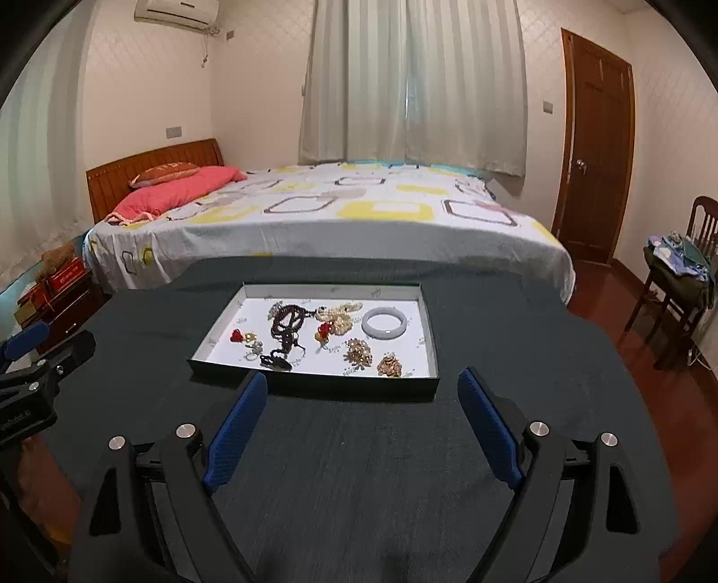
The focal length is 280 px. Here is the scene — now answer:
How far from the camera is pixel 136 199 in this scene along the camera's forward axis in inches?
40.02

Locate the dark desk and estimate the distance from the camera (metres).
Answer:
(359, 449), 0.254 metres

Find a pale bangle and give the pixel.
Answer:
(385, 323)

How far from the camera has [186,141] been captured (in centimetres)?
157.8

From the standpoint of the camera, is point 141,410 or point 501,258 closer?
point 141,410

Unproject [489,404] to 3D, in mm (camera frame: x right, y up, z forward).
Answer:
(45, -37, 86)

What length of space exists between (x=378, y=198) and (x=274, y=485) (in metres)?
0.83

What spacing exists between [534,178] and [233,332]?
86.25 inches

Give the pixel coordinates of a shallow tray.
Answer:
(425, 333)

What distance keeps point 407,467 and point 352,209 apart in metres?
0.67

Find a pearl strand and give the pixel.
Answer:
(339, 315)

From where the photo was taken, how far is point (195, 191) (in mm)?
1226

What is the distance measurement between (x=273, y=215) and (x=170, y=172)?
3.435ft

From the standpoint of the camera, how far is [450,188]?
111.9 centimetres

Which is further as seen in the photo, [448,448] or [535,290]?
[535,290]

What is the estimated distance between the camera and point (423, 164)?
172.8 cm

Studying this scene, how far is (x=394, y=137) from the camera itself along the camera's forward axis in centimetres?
163.7

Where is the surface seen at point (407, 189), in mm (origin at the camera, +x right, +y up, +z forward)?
(174, 435, 1005)

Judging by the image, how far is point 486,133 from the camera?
149.8cm

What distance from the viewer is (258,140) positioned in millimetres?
1864
